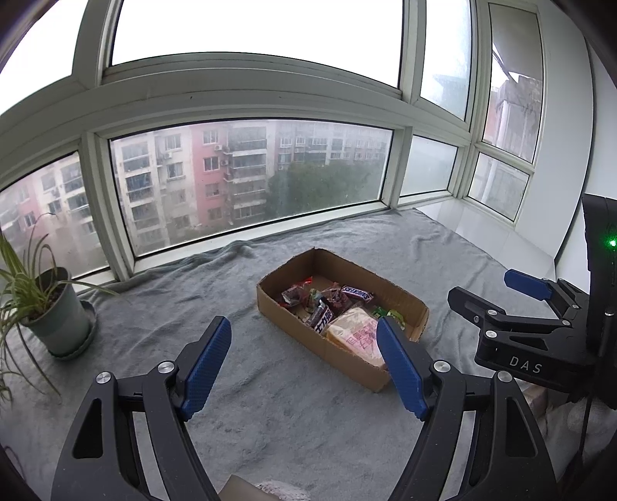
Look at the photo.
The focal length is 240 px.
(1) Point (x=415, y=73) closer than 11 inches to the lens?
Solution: no
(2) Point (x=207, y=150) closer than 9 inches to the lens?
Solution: no
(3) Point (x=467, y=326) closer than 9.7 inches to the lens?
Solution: no
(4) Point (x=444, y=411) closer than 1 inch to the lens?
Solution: no
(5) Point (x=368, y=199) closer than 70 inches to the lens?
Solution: yes
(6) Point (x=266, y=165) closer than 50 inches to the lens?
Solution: yes
